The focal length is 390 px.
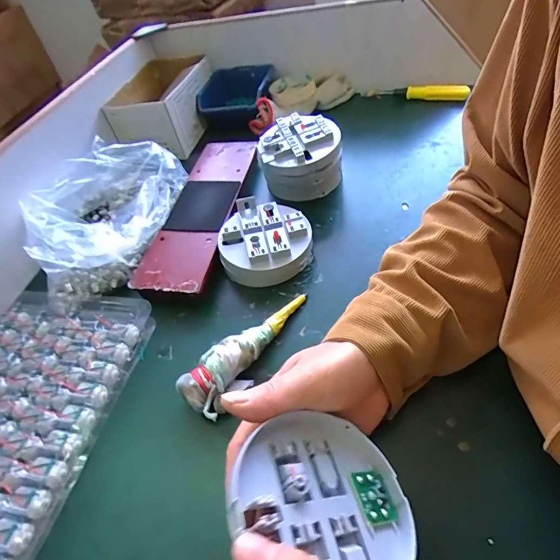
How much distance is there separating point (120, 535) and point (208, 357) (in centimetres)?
14.6

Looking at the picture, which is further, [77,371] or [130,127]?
[130,127]

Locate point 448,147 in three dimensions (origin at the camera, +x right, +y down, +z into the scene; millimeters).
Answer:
(235, -185, 540)

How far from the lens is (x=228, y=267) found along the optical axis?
0.432m

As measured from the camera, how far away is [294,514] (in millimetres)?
209

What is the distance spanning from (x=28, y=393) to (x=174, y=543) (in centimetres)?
19.1

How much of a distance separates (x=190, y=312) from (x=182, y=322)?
0.014 metres

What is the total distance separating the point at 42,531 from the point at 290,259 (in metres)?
0.307

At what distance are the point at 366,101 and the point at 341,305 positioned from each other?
0.434 m

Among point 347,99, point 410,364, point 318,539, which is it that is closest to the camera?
point 318,539

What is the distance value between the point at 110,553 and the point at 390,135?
1.944 ft

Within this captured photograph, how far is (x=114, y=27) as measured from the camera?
138.5 centimetres

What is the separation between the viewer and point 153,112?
22.96 inches

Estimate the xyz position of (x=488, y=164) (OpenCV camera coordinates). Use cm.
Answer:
(17.9, -9.9, 33.2)

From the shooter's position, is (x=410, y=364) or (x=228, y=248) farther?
(x=228, y=248)

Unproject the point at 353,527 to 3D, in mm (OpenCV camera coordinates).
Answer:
(41, 138, 216)

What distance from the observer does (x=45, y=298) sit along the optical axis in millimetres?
437

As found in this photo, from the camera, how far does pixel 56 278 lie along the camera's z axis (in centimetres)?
43.6

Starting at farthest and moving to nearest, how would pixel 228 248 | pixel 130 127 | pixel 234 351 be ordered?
pixel 130 127 → pixel 228 248 → pixel 234 351

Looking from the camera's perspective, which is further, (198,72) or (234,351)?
(198,72)

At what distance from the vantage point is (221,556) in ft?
0.989

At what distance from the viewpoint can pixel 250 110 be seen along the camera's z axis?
24.19 inches

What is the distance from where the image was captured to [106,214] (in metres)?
0.543
